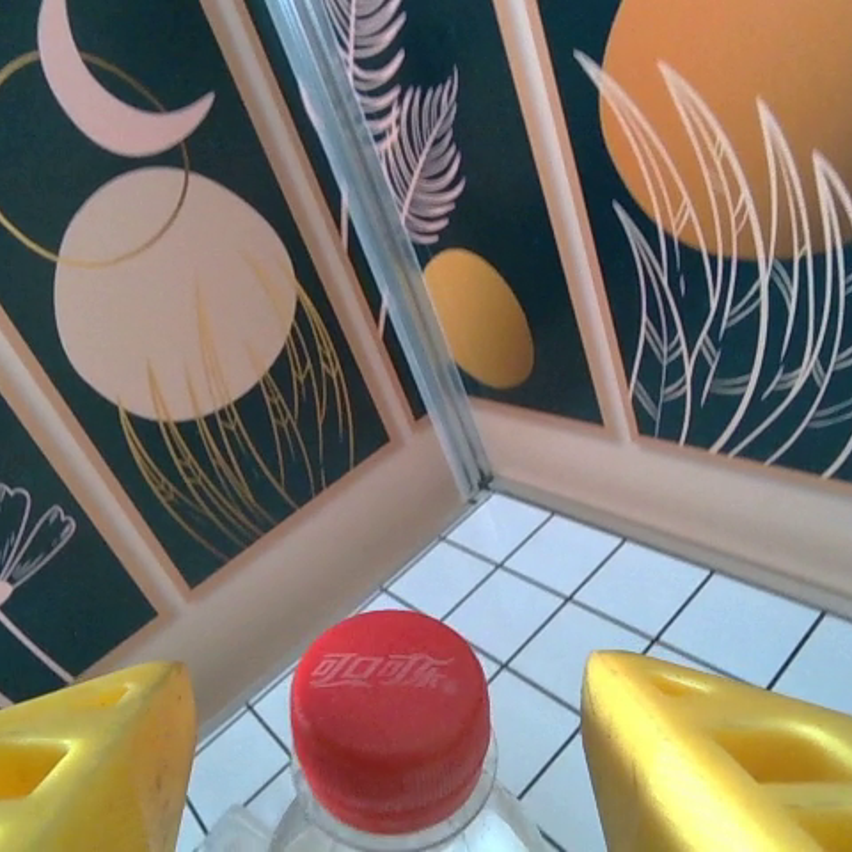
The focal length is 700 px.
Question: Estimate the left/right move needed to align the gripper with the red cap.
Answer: Relative to the jaws, the side-to-side position of the red cap is 1 mm right.

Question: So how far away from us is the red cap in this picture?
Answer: The red cap lies at roughly 96 mm from the camera.

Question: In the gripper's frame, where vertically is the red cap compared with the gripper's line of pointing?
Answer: In the end effector frame, the vertical misalignment between the approach axis and the red cap is 5 mm down.

